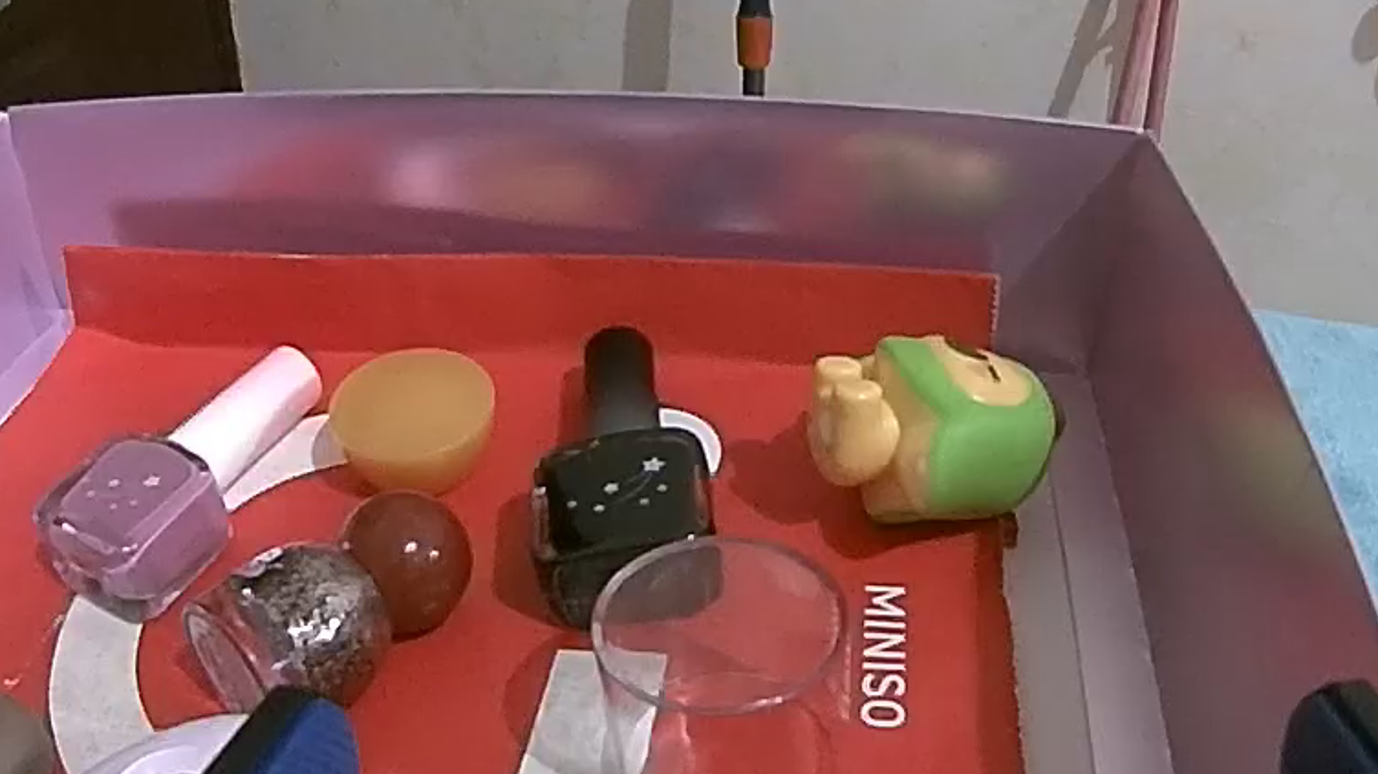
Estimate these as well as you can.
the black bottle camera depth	20.7cm
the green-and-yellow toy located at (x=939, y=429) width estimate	4.8cm
